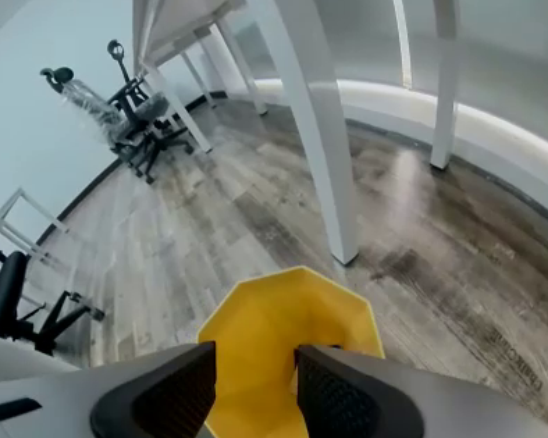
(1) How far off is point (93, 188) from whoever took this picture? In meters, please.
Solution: 2.421 meters.
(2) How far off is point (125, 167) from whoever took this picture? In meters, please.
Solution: 2.270 meters.
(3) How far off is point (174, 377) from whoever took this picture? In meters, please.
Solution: 0.054 meters.
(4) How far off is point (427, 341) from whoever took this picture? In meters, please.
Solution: 0.348 meters.
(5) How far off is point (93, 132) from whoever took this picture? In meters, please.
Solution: 1.188 meters.
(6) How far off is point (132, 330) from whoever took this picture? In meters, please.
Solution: 0.623 meters.
